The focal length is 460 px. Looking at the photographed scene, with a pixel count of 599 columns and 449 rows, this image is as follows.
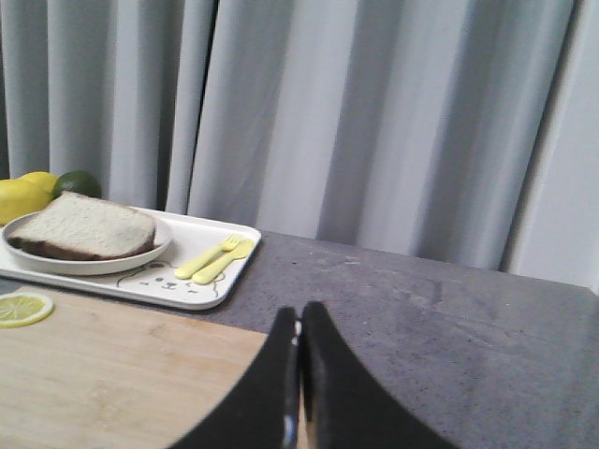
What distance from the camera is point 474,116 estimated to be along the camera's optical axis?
720 mm

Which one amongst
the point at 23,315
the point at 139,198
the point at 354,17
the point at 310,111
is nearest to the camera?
the point at 23,315

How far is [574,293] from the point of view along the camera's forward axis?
2.258ft

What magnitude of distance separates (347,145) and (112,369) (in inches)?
19.16

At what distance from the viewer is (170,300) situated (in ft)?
1.586

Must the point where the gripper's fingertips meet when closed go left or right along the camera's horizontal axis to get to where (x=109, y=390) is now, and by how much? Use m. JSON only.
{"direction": "left", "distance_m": 0.141}

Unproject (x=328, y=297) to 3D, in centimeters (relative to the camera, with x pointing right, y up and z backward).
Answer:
(4.0, -10.3, -56.5)

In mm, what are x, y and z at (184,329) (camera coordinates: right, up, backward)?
(-103, -107, -427)

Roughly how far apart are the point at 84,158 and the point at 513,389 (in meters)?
0.723

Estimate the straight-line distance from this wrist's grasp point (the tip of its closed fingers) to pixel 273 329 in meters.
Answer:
0.020

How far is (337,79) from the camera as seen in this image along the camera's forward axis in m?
0.688

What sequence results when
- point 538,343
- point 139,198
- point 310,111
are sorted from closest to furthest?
point 538,343, point 310,111, point 139,198

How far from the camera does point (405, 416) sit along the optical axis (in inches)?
2.65

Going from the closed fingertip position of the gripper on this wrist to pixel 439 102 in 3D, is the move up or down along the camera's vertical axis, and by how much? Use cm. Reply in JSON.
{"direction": "up", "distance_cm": 19.7}

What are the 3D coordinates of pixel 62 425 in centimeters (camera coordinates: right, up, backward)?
(-15.4, -13.9, -30.5)

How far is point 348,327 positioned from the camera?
1.651ft

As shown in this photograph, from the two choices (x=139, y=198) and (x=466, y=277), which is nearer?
(x=466, y=277)

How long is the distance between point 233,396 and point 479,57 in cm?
72.8

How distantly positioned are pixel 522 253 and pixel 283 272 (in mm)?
379

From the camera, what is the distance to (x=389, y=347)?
478mm

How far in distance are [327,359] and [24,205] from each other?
0.659m

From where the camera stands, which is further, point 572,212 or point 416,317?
point 572,212

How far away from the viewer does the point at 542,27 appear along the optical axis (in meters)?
0.644

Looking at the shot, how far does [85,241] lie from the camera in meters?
0.527

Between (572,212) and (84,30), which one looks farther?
(84,30)

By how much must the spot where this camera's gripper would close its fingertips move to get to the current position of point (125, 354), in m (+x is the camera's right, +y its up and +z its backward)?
(-0.144, -0.084, -0.265)

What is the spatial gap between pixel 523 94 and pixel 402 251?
292 millimetres
